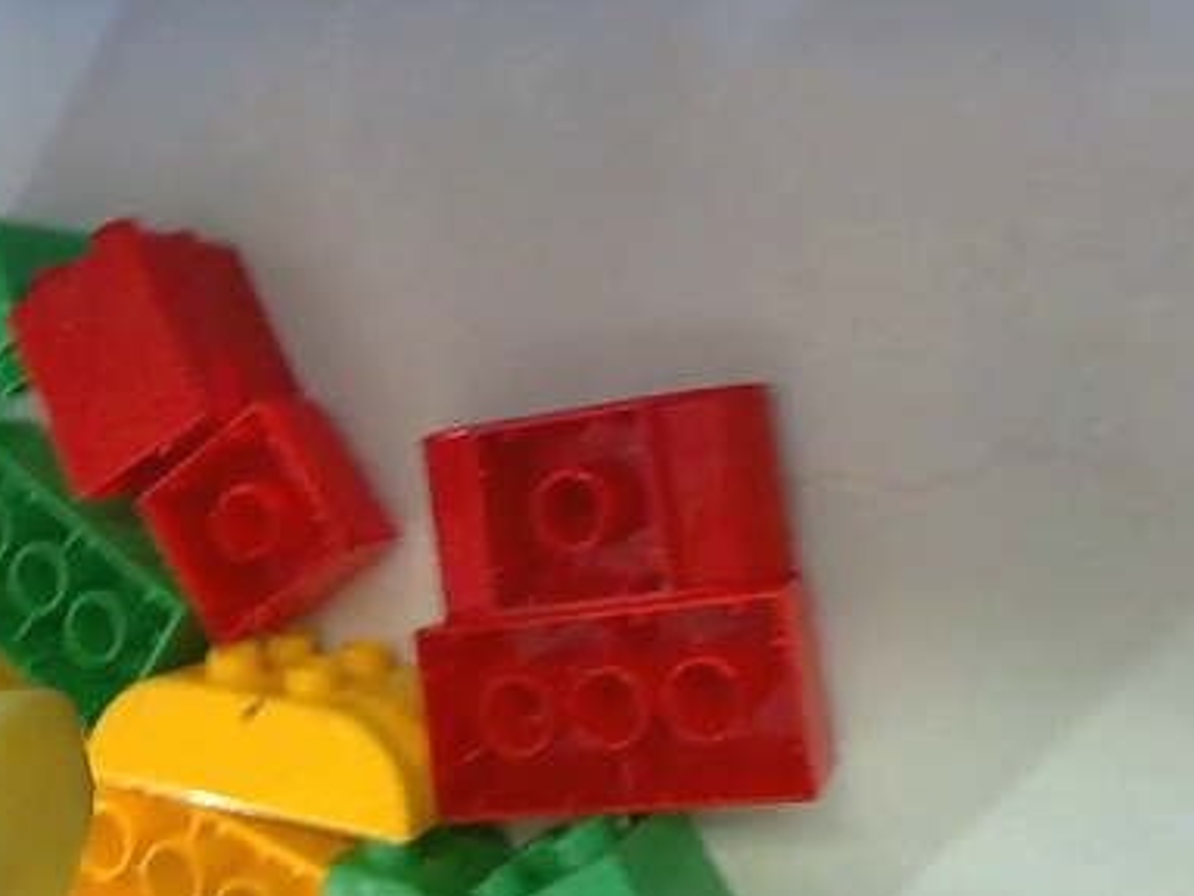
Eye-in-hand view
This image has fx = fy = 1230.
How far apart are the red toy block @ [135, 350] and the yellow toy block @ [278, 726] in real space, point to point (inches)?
2.7
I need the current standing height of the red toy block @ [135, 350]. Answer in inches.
1.2
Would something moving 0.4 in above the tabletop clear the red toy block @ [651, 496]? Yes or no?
No.
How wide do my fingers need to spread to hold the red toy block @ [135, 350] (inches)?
1.7
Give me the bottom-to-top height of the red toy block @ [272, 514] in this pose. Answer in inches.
0.9
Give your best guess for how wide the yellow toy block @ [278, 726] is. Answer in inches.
1.2
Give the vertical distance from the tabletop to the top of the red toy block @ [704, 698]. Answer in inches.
0.9
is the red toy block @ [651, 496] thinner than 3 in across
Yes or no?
Yes.
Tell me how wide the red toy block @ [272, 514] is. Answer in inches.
1.4
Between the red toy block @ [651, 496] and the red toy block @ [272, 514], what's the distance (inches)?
2.7
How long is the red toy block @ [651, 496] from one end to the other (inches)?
2.3
